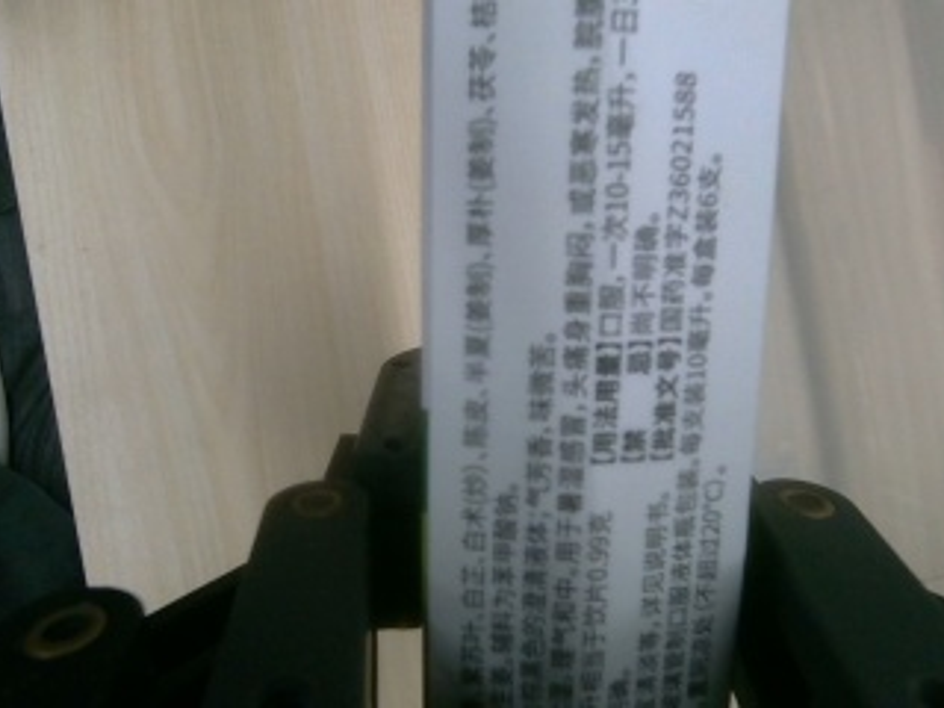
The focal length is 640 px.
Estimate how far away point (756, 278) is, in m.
0.060
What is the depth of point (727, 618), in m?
0.068
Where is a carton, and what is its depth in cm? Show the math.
Pixel: (597, 340)
Edges: (422, 351), (761, 355)
Span in pixels = √((761 − 422)² + (355 − 351)²) = 339 px
Real span ≈ 3.3 cm
Depth = focal length × real span / span in pixels = 640 × 3.3 / 339 = 6.2 cm
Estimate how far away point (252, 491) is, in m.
0.258
